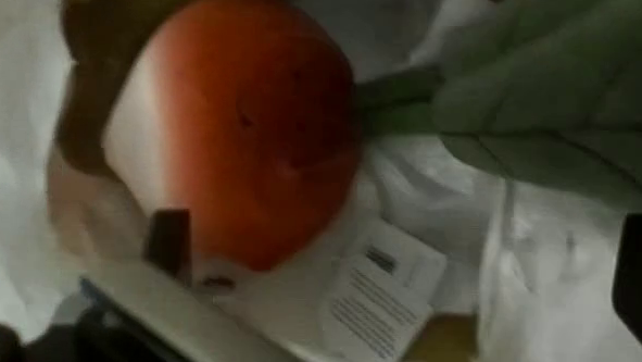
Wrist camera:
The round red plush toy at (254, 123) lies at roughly 0.219 meters from the camera.
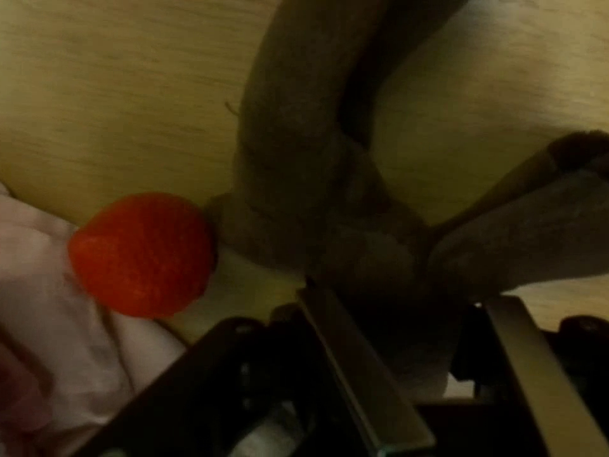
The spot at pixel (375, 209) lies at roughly 0.145 meters from the camera.
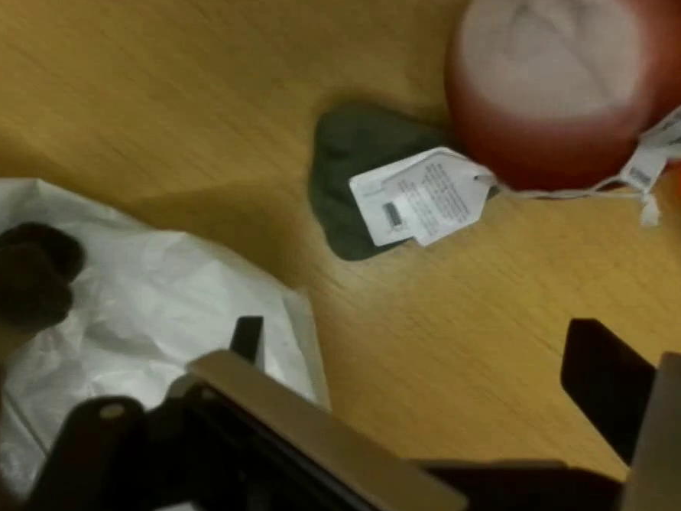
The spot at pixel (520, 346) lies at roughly 0.275 meters from the camera.
